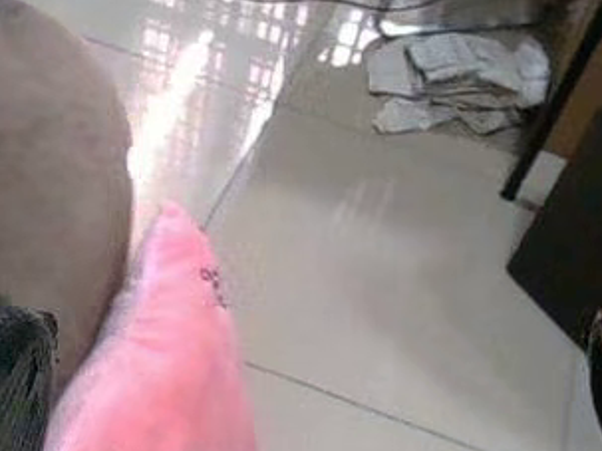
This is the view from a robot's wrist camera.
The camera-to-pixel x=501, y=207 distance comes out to 1246 mm.
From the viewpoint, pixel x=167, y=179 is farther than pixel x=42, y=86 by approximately 466 mm.
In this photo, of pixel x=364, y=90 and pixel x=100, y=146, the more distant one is pixel x=364, y=90.
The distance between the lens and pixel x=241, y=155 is 1218 mm.
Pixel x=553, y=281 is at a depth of 1078 mm.
